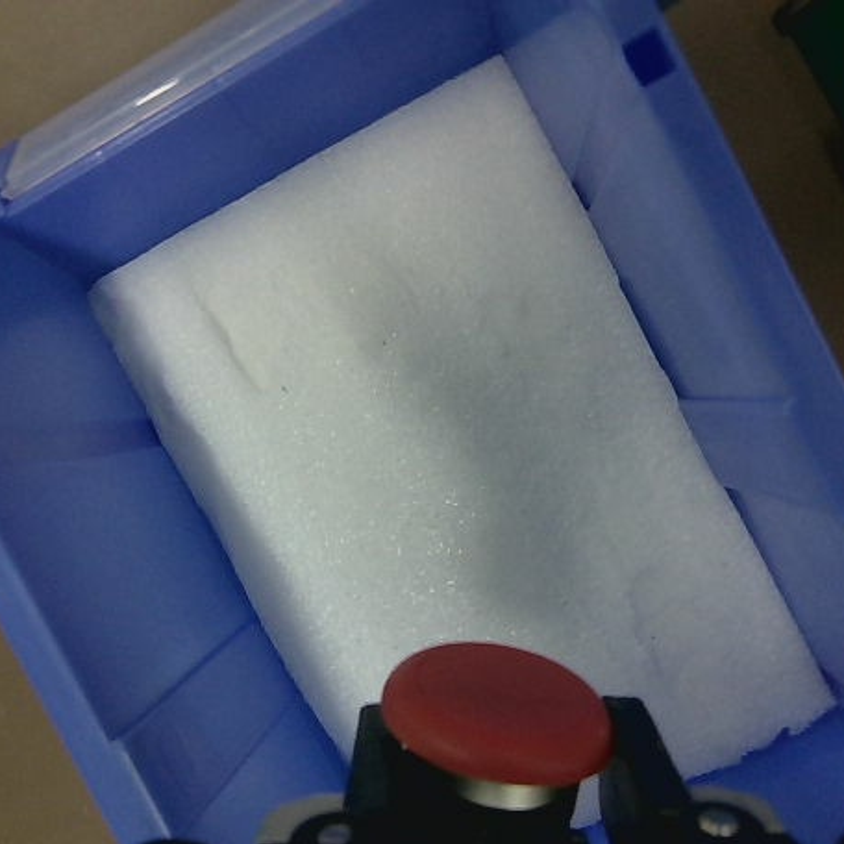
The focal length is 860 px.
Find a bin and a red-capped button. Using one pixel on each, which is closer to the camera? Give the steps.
Bin: pixel (100, 565), depth ≈ 24.3 cm
Red-capped button: pixel (498, 713), depth ≈ 14.4 cm
Compare the depths: 14.4 < 24.3
Closer to the camera: red-capped button
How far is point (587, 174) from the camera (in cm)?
26.9
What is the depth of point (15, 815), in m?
0.358
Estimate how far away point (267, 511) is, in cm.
30.9
